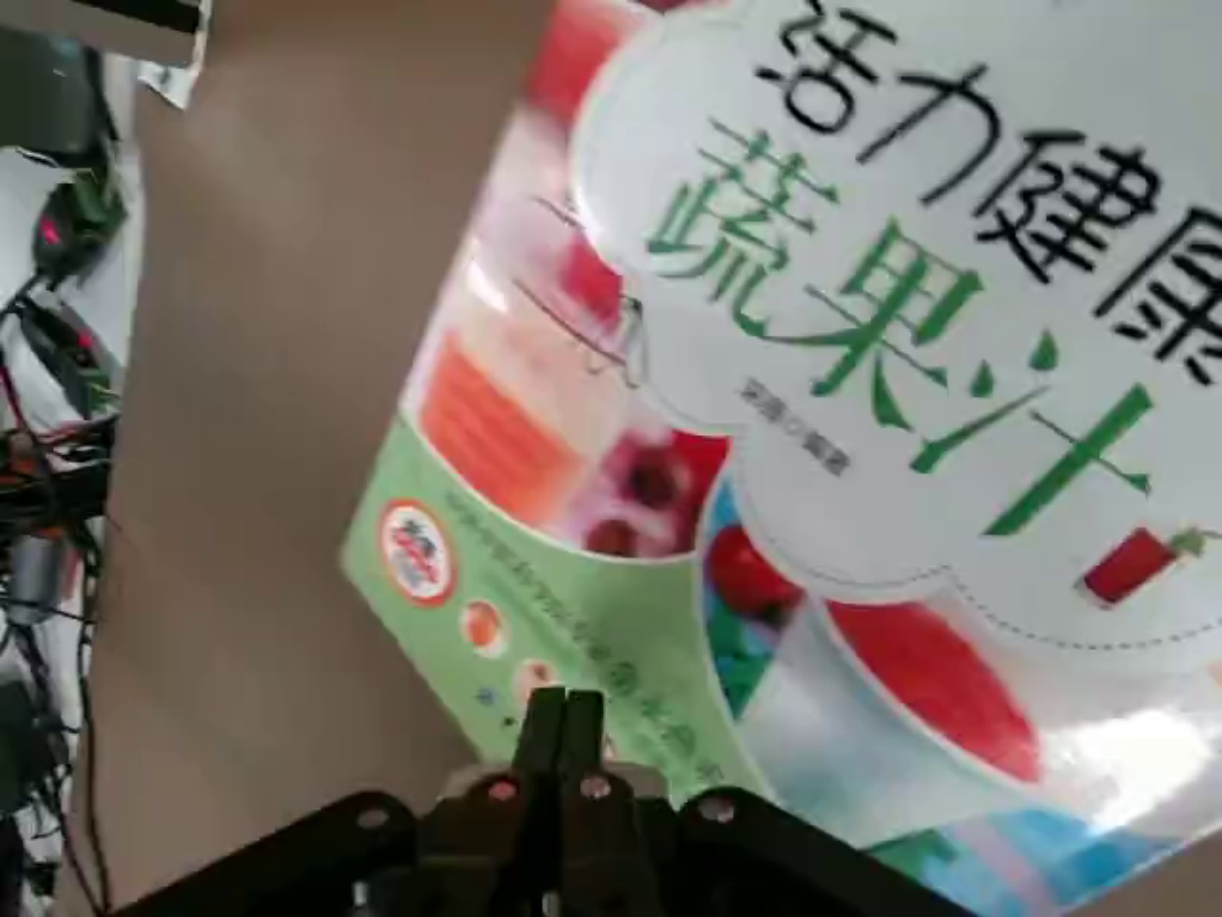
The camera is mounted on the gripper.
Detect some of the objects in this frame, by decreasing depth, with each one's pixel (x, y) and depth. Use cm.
black cable: [48, 721]; 58.8 cm
black power adapter: [65, 352]; 42.1 cm
black power adapter: [81, 216]; 38.0 cm
black cable: [107, 130]; 36.0 cm

